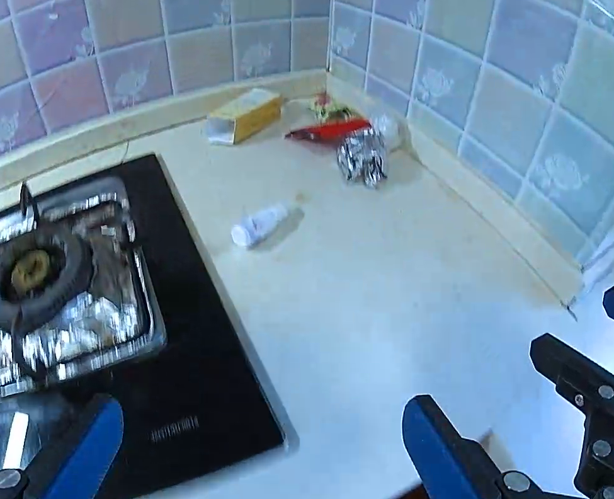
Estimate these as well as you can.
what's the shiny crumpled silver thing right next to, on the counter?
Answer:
a red wrapper
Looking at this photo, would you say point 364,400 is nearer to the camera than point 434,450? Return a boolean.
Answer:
false
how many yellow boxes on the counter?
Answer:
one
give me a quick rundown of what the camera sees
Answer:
A kitchen counter corner with pastel tiled walls and a black gas stove on the left. Some packaging and other small items are lying on the pale countertop. Dark gripper parts show along the bottom and right edges.
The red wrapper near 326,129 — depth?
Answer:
roughly 46.4 centimetres
